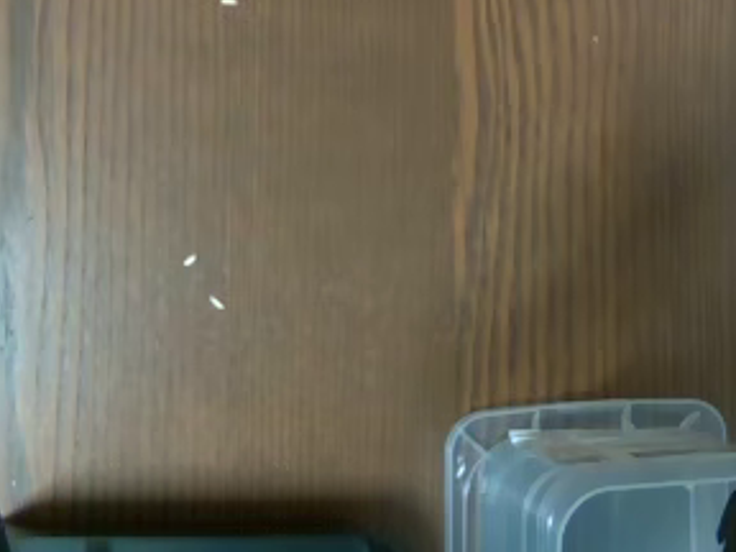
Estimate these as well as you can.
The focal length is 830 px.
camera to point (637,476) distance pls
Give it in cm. ~31.8 cm.
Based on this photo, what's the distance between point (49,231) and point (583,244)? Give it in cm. ~24.4 cm.
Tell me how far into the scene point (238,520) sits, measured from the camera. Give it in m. ~0.366 m.
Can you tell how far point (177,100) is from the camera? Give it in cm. ~35.7 cm.
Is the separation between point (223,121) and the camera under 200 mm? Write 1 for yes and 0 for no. 0
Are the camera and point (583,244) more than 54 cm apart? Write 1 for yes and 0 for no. 0
